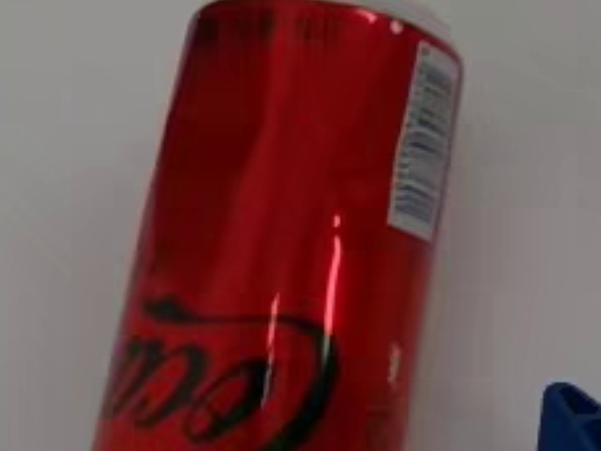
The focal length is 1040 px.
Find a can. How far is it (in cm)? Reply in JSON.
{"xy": [272, 307], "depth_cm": 16.1}
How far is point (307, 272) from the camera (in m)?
0.16
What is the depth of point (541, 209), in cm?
20.0
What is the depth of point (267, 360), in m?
0.16
